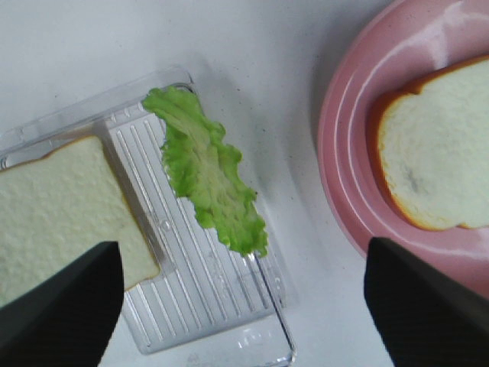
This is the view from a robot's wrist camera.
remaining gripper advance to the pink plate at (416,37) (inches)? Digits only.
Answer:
6.2
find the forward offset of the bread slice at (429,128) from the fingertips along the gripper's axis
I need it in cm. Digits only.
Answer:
12.7
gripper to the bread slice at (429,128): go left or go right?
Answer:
right
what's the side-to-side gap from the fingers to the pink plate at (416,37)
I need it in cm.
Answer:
right 11.5
